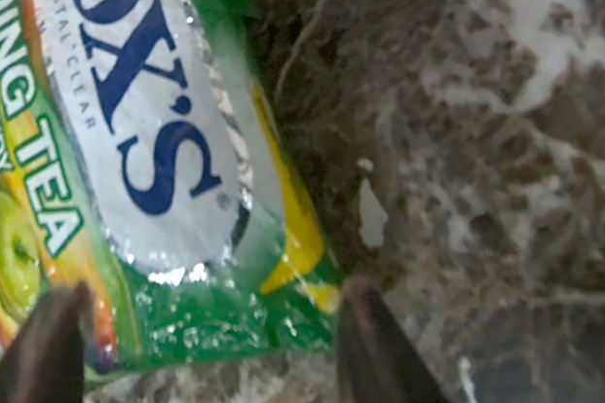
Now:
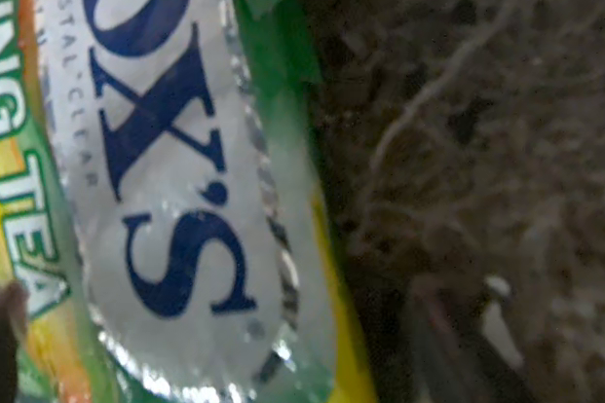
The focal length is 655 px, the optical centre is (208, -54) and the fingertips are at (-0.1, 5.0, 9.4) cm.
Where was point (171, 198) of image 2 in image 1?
[151, 119]
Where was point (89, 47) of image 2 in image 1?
[79, 24]
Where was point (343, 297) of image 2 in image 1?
[283, 160]
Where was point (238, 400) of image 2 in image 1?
[220, 266]
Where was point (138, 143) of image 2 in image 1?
[122, 84]
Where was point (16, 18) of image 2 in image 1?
[21, 18]
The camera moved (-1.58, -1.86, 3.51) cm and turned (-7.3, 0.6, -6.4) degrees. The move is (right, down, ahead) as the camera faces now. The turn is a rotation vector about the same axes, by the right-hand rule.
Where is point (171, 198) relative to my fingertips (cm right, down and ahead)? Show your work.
Match in image 1: (151, 119)
Lens distortion: small
Corrected for the turn = (151, 119) rotated by (7.3, -0.6, 6.4) degrees = (132, 25)
Parallax in y = 25 - 198 = -173 px
Pixels from centre = 25 - (-54) = 79 px
Depth = (focal length * move down - pixels from centre * move ahead) / parallax = (655 * (-1.86) - 79 * 3.51) / (-173) = (-1218.3 - 277.29) / (-173) = -1495.59 / (-173) = 8.6 cm
Right of the camera: about -0.5 cm
Down from the camera: about 3.1 cm
Offset = (right, down, depth) - fingertips = (-0.5, 3.1, 8.6) - (-0.1, 5.0, 9.4) = (-0.4, -1.9, -0.8) cm
Is that point where the fingertips would close? no
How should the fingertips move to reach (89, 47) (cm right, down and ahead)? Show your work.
Match in image 1: (79, 24)
Lens distortion: small
Corrected for the turn = (79, 24) rotated by (7.3, -0.6, 6.4) degrees = (69, -75)
Parallax in y = -75 - 47 = -122 px
Pixels from centre = -75 - (-54) = -21 px
Depth = (focal length * move down - pixels from centre * move ahead) / parallax = (655 * (-1.86) - (-21) * 3.51) / (-122) = (-1218.3 - (-73.71)) / (-122) = -1144.59 / (-122) = 9.4 cm
Right of the camera = (x - centre x) * depth / focal length = (89 - 208) * 9.4 / 655 = -1.7 cm
Down from the camera = (y - centre y) * depth / focal length = (47 - (-54)) * 9.4 / 655 = 1.4 cm
Offset = (right, down, depth) - fingertips = (-1.7, 1.4, 9.4) - (-0.1, 5.0, 9.4) = (-1.6, -3.6, 0.0) cm
Is that point where the fingertips would close? no
